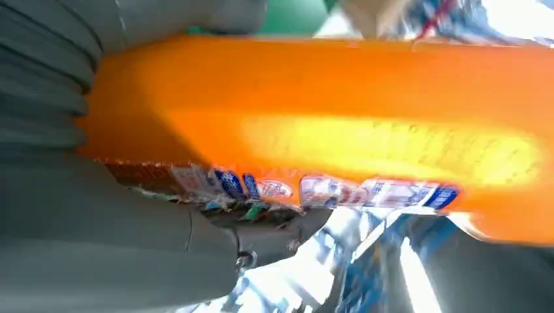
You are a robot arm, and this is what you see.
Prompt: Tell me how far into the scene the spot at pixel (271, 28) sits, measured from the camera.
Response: 54.1 cm

